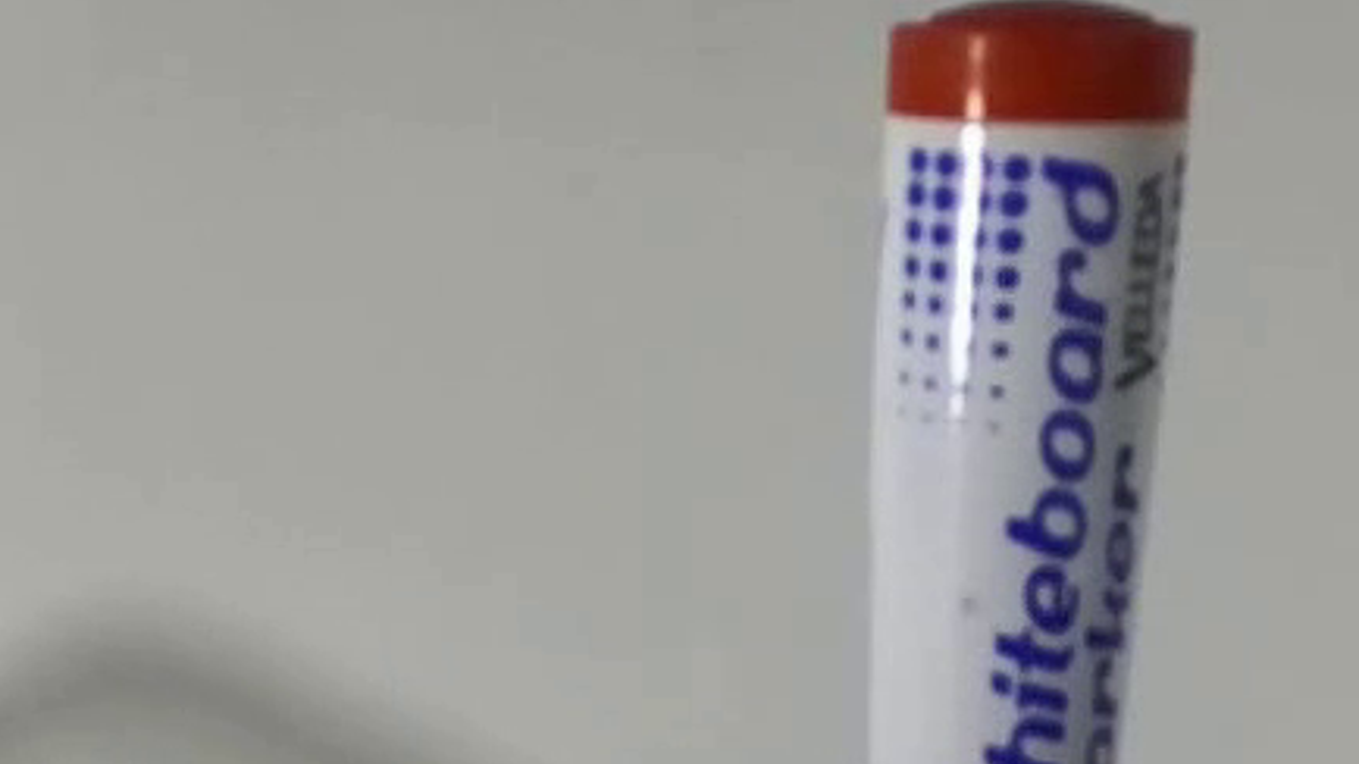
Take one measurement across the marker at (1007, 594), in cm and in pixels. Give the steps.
True span ≈ 1.7 cm
Edges: (873, 586), (1135, 602)
Span in the image = √((1135 - 873)² + (602 - 586)²) = 262 px
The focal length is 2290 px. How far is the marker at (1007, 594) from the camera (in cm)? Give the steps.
Depth = focal length × true span / span in the image = 2290 × 1.7 / 262 = 14.9 cm
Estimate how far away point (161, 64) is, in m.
0.319
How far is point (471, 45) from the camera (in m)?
0.317
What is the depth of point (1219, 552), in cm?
33.5
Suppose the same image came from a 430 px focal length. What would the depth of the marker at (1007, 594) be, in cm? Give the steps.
Depth = focal length × true span / span in the image = 430 × 1.7 / 262 = 2.8 cm
